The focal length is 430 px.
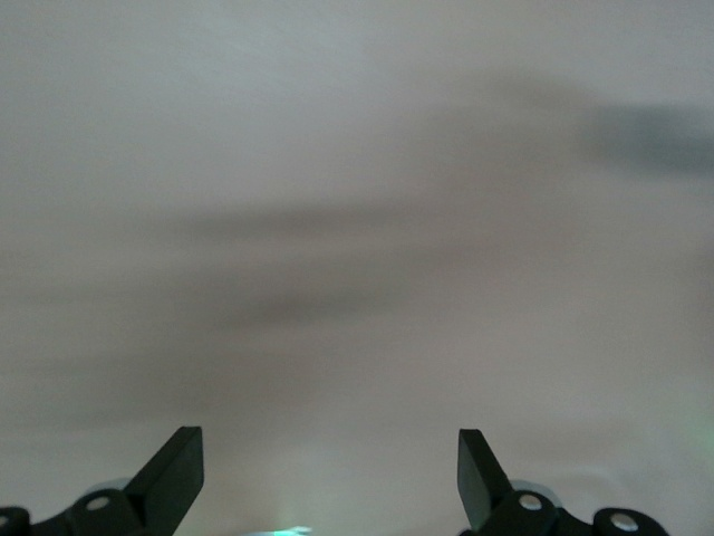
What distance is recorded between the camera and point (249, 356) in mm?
517

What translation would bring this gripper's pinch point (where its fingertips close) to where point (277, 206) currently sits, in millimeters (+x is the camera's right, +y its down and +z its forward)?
(-79, -134, 300)

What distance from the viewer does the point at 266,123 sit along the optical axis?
0.436 m

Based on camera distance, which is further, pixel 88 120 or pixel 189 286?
pixel 189 286

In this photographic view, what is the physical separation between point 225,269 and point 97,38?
244mm

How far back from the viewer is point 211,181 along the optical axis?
445mm

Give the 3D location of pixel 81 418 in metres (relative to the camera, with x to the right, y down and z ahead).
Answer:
(-0.330, 0.172, 0.507)

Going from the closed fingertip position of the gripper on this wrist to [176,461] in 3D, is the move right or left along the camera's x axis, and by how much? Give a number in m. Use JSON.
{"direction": "left", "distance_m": 0.045}

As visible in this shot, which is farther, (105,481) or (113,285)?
(105,481)

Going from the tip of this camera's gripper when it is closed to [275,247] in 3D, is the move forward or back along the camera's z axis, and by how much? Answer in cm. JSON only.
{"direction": "forward", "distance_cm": 31.5}

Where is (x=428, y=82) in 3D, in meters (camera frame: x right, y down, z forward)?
(0.071, -0.199, 0.449)

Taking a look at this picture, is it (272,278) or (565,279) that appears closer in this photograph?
(272,278)

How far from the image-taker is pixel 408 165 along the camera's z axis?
474 mm

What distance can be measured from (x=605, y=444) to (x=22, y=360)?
2.613ft

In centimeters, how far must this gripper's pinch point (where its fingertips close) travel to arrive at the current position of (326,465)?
47.0

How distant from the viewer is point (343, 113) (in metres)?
0.445

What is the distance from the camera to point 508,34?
0.446 metres

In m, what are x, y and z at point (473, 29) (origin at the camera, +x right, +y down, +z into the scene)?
(0.116, -0.249, 0.440)

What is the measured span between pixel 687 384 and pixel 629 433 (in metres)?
0.114

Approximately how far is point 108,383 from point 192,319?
0.126 metres

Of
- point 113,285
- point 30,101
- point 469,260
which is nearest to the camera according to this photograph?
point 30,101

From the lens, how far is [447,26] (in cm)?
43.4

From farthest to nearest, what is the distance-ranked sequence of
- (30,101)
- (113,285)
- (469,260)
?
(469,260) → (113,285) → (30,101)

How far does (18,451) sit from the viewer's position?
0.507m

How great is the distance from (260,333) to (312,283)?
0.087 metres

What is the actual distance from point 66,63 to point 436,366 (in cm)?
51.4

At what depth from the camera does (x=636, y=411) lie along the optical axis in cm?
65.5
